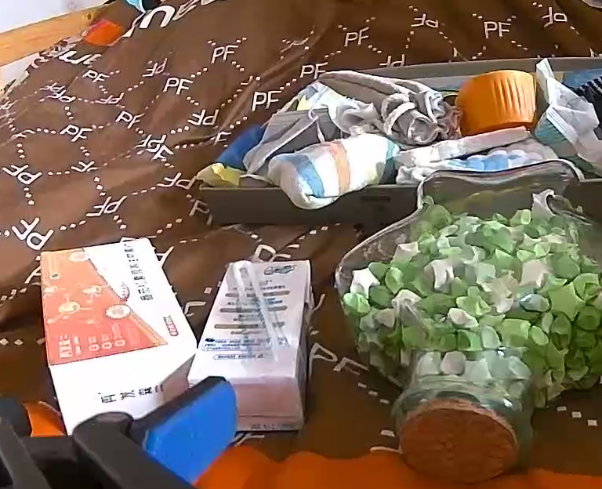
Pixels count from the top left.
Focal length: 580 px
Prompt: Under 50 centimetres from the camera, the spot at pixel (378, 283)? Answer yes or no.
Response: yes

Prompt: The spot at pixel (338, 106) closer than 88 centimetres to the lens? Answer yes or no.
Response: yes

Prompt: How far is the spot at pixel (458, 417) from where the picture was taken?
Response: Relative to the camera, the spot at pixel (458, 417) sits at a depth of 19.6 centimetres.

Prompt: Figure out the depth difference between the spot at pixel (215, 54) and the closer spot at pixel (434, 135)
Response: The range offset of the spot at pixel (215, 54) beyond the spot at pixel (434, 135) is 31.0 centimetres.

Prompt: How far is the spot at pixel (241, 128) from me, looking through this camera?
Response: The camera is separated from the spot at pixel (241, 128) by 65.3 centimetres.

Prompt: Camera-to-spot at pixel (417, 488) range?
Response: The spot at pixel (417, 488) is at a depth of 20.7 centimetres.

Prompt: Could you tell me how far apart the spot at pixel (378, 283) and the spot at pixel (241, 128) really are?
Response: The straight-line distance between the spot at pixel (378, 283) and the spot at pixel (241, 128) is 42.0 centimetres.

